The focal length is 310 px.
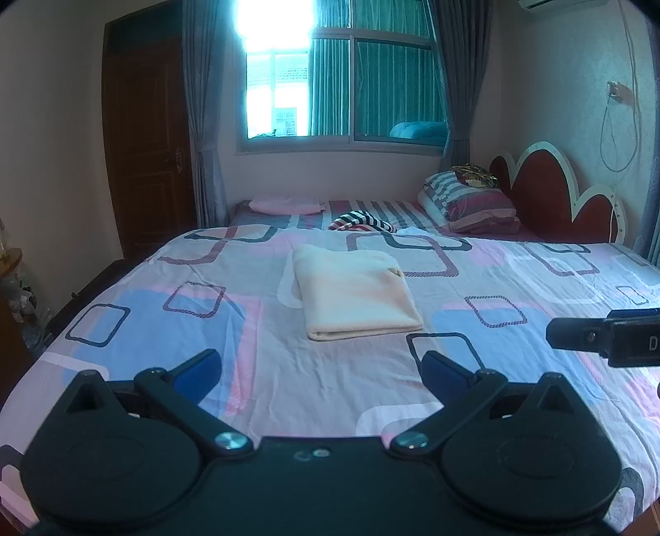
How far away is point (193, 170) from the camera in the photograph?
2090mm

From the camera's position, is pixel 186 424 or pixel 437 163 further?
pixel 437 163

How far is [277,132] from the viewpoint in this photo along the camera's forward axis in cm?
222.3

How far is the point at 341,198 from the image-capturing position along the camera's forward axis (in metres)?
2.294

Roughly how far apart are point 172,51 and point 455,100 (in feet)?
7.172

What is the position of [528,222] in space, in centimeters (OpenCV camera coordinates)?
(137.6, -38.2, 170.5)

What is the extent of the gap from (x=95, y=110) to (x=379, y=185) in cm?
250.3

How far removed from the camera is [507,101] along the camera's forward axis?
1824 millimetres

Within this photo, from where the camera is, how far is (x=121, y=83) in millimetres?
1728

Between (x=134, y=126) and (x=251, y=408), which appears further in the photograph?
(x=134, y=126)

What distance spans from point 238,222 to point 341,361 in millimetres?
1593

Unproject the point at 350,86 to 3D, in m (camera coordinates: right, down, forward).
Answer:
(0.208, -1.459, 1.995)

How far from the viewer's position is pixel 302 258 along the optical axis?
2.097 feet

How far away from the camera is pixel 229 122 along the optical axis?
203.4 cm

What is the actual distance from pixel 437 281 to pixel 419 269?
59mm

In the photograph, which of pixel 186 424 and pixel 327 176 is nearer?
pixel 186 424

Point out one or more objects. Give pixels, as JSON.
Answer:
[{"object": "window", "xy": [338, 82]}]

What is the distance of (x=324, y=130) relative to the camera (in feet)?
7.288
